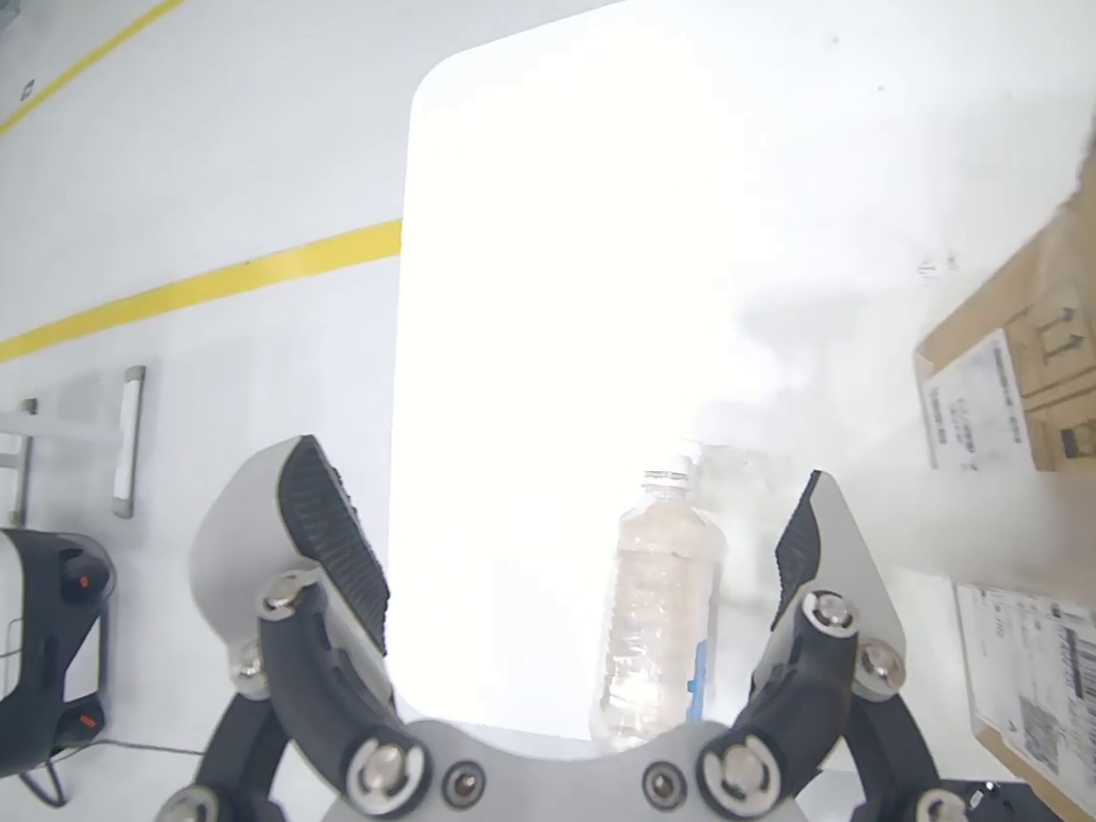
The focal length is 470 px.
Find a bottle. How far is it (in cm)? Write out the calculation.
Location: (671, 551)
Opposite edges: (610, 597), (710, 612)
Span in the image = √((710 − 610)² + (612 − 597)²) = 101 px
Actual span ≈ 6.5 cm
Depth = focal length × actual span ÷ span in the image = 470 × 6.5 ÷ 101 = 30.2 cm
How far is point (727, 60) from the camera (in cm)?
34.9
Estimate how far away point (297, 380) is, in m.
1.253
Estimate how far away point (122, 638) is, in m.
1.324
